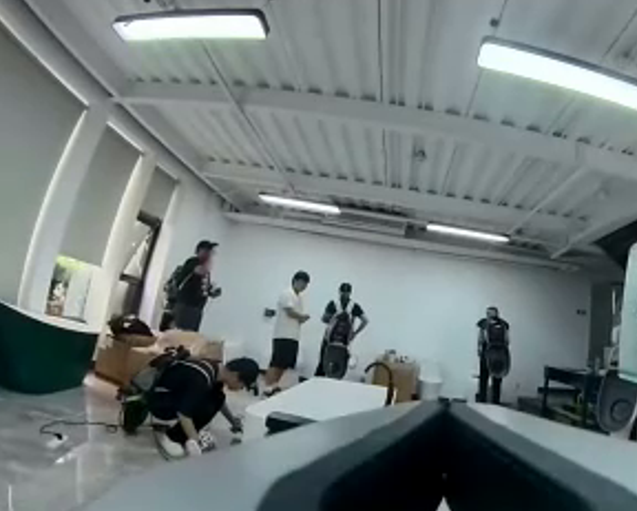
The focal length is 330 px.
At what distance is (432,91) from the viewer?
233.1 centimetres

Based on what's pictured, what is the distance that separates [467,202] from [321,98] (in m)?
2.352

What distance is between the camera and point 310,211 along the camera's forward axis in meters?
5.113

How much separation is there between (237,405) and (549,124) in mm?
4155

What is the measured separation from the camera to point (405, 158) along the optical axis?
3.429 meters

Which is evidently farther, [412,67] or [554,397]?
[554,397]

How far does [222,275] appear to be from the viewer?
543.7 cm

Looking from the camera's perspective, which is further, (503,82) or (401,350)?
(401,350)

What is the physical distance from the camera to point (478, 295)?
4.260m

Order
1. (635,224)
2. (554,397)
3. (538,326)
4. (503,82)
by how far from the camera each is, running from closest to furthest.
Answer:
(503,82)
(635,224)
(554,397)
(538,326)

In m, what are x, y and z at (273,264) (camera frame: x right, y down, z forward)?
(-0.693, 0.134, 5.309)

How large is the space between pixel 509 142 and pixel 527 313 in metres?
2.806

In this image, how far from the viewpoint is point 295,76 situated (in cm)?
264.1

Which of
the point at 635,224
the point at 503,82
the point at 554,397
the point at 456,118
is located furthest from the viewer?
the point at 554,397

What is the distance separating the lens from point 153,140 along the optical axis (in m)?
4.122

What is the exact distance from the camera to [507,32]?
154.6 centimetres

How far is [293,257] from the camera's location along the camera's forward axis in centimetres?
524.7

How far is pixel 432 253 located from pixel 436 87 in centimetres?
273.2

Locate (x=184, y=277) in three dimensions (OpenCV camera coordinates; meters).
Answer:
(-1.663, 0.271, 4.305)

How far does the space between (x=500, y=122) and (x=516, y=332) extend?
10.069 feet

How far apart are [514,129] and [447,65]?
0.869m

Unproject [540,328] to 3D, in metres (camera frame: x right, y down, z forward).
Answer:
(3.044, 1.092, 3.913)

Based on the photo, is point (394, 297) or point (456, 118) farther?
point (394, 297)
